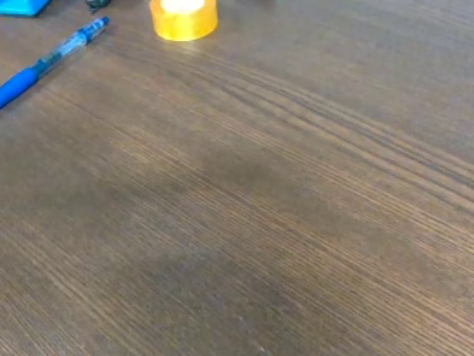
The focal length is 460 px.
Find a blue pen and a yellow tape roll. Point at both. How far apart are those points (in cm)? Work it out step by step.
Blue pen: at (31, 74), depth ≈ 35.2 cm
Yellow tape roll: at (183, 6), depth ≈ 37.3 cm
Gap in the image plane ≈ 13.1 cm
Depth gap = 37.3 - 35.2 = 2.1 cm
Distance = √(gap in the image plane² + depth gap²) = √(13.1² + 2.1²) = 13.3 cm
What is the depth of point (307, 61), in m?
0.345
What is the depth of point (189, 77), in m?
0.345
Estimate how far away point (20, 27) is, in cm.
41.2
